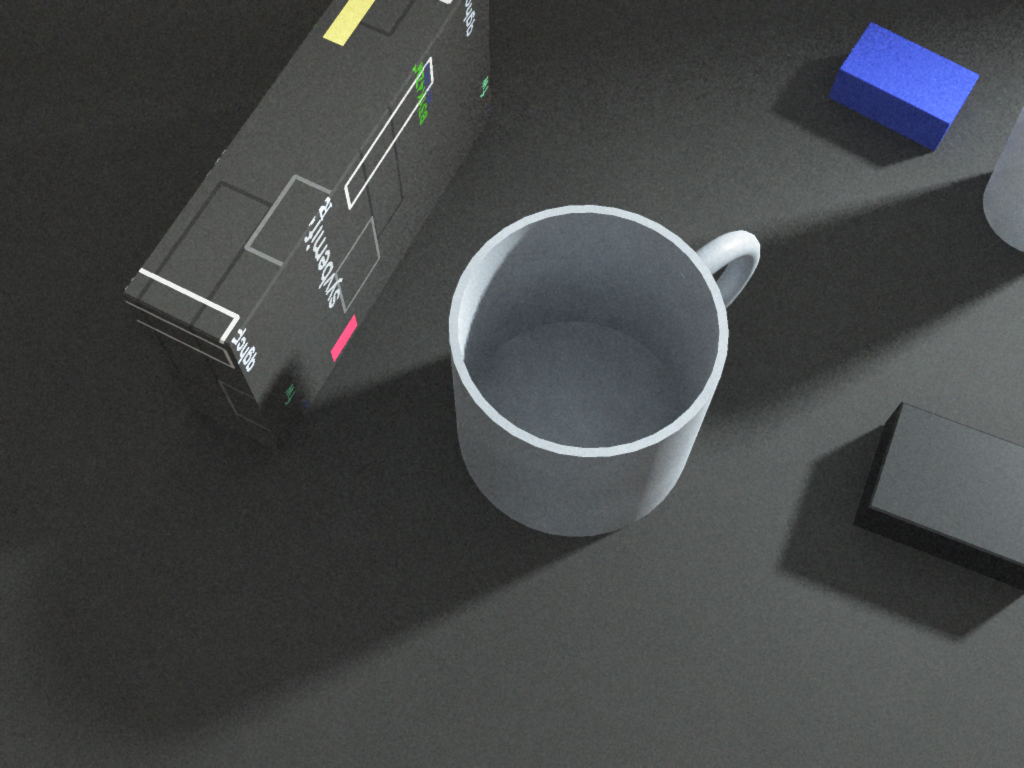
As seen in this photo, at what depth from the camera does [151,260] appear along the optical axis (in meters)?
0.408

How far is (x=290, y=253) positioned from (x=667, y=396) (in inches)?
6.49

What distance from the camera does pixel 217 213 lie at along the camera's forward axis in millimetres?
415

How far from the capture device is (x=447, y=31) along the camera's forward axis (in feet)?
1.483

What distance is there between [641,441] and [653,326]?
9.7 cm

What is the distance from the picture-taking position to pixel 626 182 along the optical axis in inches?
21.11

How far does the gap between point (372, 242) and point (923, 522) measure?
22.9cm

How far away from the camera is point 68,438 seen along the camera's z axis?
0.488m

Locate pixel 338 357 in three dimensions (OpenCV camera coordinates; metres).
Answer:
(-0.069, -0.011, 0.500)

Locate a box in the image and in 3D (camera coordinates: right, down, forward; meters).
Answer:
[314, 208], at (-0.066, -0.058, 0.416)

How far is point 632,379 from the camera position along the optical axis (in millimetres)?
495

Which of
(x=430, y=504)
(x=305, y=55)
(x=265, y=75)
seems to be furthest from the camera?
(x=265, y=75)

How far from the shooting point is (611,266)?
459 millimetres

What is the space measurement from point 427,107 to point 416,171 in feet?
0.097

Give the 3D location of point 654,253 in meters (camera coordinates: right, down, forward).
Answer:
(0.050, -0.046, 0.437)

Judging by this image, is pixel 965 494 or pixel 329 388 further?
pixel 329 388

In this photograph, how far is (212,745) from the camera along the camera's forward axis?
0.443m

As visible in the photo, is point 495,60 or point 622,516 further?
point 495,60
